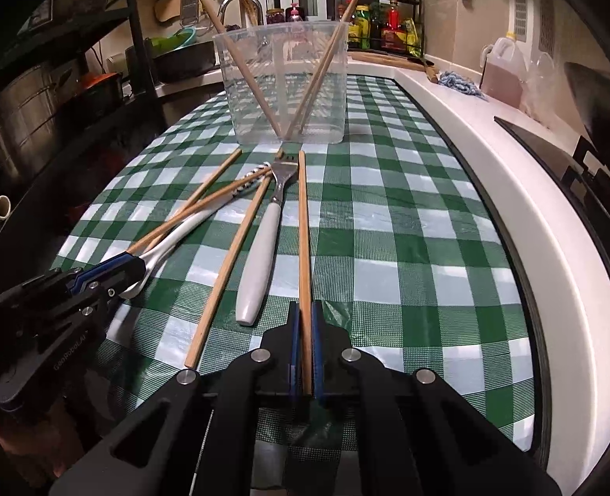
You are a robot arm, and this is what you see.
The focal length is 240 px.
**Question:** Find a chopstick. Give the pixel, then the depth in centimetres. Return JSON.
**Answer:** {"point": [303, 228], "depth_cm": 17.7}

